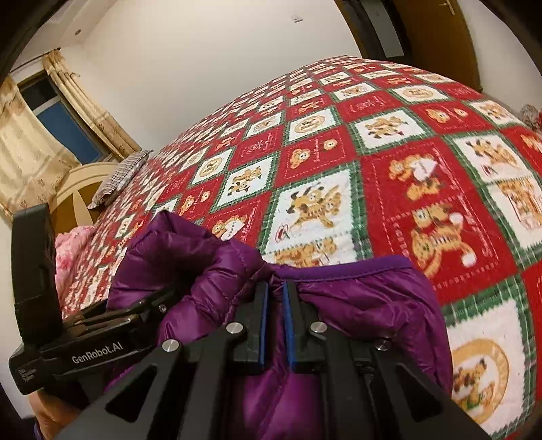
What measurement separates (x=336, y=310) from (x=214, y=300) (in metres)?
0.066

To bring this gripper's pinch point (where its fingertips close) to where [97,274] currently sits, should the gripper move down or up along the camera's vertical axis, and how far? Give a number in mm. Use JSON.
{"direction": "down", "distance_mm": 63}

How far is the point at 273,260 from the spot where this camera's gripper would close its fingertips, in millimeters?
33

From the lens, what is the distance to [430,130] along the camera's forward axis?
6.19 inches

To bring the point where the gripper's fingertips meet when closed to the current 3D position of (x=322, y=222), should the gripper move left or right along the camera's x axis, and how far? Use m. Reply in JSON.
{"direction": "right", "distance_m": 0.036}

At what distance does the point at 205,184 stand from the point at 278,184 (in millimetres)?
154

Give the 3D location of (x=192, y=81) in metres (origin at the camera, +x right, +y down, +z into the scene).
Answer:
(-0.779, -1.460, 1.492)

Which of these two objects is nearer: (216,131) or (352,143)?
(352,143)

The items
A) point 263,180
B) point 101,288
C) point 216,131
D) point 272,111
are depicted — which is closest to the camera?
point 263,180

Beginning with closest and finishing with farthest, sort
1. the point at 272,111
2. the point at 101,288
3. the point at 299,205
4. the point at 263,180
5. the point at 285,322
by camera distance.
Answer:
the point at 285,322, the point at 299,205, the point at 263,180, the point at 101,288, the point at 272,111

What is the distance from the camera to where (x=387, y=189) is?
0.145 m

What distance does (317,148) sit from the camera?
0.757 feet

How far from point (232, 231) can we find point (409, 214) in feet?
0.519

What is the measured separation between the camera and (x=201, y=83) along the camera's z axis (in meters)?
1.527

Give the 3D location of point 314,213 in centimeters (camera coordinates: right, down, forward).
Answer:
(3.3, -1.6, 16.7)

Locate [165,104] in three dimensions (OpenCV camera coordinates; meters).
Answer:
(-1.101, -1.312, 1.612)

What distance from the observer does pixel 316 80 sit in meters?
0.481

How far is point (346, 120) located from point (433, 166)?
6.11 inches

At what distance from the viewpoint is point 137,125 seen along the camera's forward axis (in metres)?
1.693

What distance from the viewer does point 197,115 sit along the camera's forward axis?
1759mm

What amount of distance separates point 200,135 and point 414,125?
0.684 metres

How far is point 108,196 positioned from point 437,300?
1581 millimetres

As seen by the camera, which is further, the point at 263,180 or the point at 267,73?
the point at 267,73

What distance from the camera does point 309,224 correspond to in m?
0.163

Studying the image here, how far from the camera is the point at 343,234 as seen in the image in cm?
14.1

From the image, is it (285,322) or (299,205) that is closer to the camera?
(285,322)

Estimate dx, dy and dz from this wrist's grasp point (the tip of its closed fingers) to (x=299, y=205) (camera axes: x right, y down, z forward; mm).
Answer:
(22, -62, 53)
